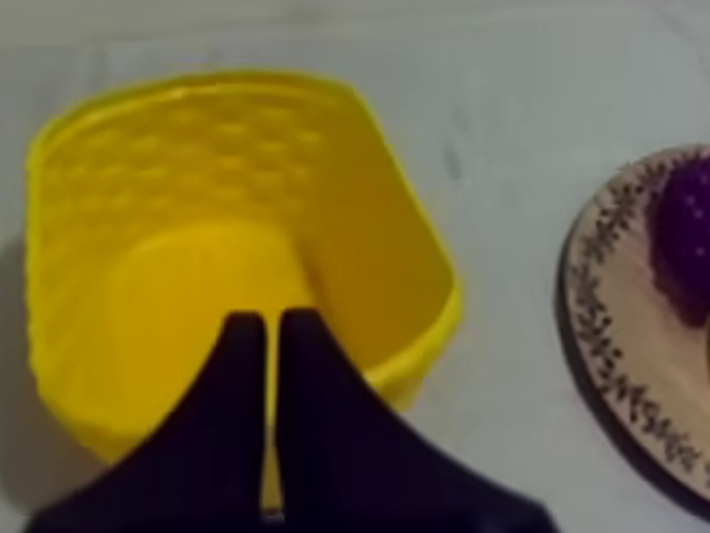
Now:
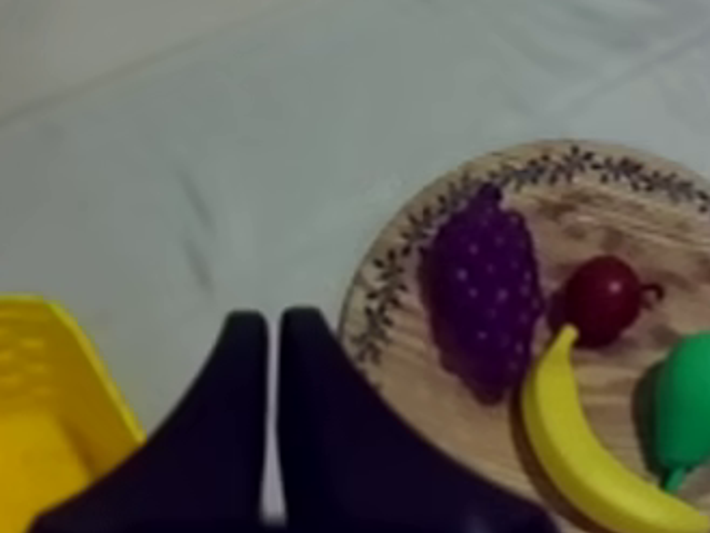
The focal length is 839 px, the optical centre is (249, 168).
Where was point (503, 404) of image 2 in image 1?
[704, 329]
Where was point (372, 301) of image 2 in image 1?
[603, 217]
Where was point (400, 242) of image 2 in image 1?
[635, 182]
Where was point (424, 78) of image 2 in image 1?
[670, 83]
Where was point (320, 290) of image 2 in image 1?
[557, 203]
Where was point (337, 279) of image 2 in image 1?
[574, 199]
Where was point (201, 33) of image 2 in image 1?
[485, 6]
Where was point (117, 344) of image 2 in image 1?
hidden
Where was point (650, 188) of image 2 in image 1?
out of view
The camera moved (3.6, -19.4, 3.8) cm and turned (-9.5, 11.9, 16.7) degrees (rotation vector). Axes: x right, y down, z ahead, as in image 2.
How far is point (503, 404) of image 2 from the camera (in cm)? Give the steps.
Same point in image 1: (704, 329)
Lens distortion: too large to triangulate
Estimated depth ≈ 47.6 cm
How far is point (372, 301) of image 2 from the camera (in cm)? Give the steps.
Same point in image 1: (603, 217)
Lens distortion: too large to triangulate
Estimated depth ≈ 52.0 cm
